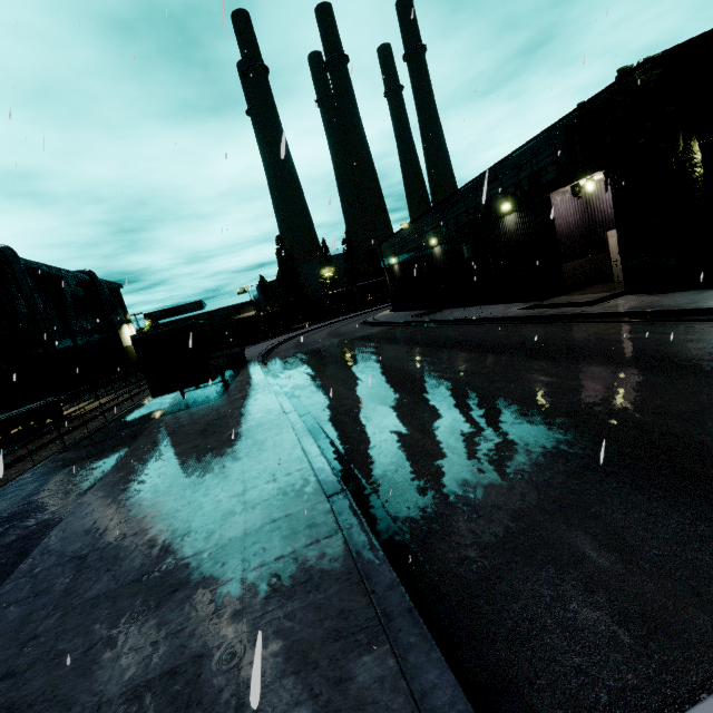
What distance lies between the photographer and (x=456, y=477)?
560 centimetres

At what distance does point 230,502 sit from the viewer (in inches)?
243

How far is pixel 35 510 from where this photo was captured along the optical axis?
9.21 metres

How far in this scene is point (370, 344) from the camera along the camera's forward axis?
22547 millimetres

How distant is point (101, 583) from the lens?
4.88 metres

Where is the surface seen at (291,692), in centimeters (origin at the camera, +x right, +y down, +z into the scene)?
(-51, 264, 281)

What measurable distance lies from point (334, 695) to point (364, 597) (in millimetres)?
862

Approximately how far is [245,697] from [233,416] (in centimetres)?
1011

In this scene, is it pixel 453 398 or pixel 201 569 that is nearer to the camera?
pixel 201 569

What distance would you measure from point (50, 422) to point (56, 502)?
17991mm

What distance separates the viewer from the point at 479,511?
4676 mm

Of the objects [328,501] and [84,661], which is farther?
[328,501]

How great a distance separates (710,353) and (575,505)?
6189 mm

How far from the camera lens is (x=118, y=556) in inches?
214

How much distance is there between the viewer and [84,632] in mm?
4051

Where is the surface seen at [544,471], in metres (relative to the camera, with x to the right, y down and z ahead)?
(2.71, 1.66, 5.14)

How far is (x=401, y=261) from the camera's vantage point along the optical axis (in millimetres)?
36125

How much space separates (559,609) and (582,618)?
6.8 inches

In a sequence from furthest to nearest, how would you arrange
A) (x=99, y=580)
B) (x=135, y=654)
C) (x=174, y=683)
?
1. (x=99, y=580)
2. (x=135, y=654)
3. (x=174, y=683)

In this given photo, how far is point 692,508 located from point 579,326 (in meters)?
10.4

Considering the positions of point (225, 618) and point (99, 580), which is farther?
point (99, 580)

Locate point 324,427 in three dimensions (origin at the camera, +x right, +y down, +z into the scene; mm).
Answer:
(-850, 1893, 9539)

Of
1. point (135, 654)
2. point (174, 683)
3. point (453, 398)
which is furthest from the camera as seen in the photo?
point (453, 398)
